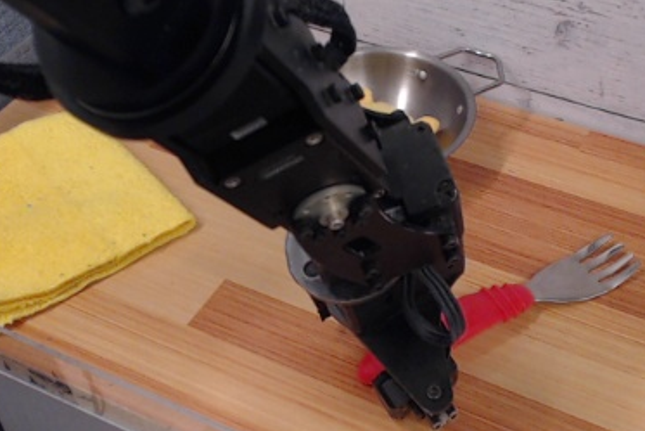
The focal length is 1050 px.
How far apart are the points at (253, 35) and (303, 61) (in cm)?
3.5
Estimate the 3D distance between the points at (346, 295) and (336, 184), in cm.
7.6
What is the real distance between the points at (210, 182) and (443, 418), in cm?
16.9
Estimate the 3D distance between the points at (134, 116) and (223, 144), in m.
0.040
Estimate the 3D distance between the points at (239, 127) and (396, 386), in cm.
16.6
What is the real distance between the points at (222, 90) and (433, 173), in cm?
11.4
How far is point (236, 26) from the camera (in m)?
0.194
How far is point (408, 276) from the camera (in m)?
0.314
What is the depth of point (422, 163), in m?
0.302
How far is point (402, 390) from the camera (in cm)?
37.3
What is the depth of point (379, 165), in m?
0.258
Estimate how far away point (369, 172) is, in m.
0.258
